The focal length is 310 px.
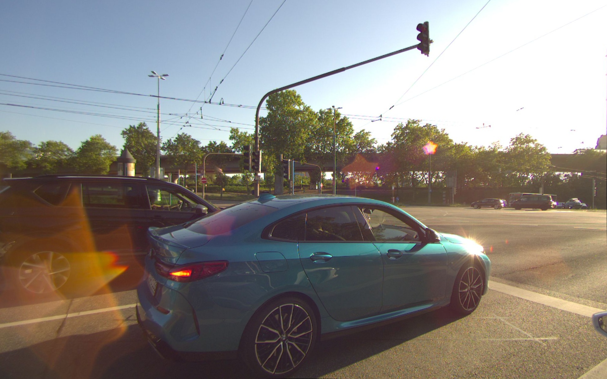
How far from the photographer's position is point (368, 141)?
76162 millimetres

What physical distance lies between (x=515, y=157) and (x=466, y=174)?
24.3 m

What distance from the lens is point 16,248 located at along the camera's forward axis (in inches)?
168

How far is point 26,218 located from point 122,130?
238ft

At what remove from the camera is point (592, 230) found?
12.8 metres

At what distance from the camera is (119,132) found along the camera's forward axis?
66.5m

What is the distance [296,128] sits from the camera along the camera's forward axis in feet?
159

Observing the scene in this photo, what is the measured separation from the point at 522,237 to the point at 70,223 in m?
12.6

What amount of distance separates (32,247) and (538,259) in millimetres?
9465

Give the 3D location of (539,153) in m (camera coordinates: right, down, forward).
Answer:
(58.60, -9.12, 78.19)

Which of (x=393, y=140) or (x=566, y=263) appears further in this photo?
(x=393, y=140)

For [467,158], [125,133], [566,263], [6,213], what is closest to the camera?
[6,213]

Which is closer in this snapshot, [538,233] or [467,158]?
[538,233]

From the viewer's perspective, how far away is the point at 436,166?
65.3 metres

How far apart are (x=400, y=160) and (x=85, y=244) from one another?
70.3 m

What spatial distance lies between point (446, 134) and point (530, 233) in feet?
242

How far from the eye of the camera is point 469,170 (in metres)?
65.5

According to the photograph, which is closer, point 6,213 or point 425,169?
point 6,213

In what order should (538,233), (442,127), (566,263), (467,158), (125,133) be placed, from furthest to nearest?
(442,127), (467,158), (125,133), (538,233), (566,263)

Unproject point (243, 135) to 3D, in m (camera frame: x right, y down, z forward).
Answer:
(-10.61, -9.12, 52.75)

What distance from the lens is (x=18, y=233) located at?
13.4 feet

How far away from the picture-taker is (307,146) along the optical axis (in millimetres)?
56152

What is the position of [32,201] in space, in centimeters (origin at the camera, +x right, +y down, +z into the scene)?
(-378, 13, 430)
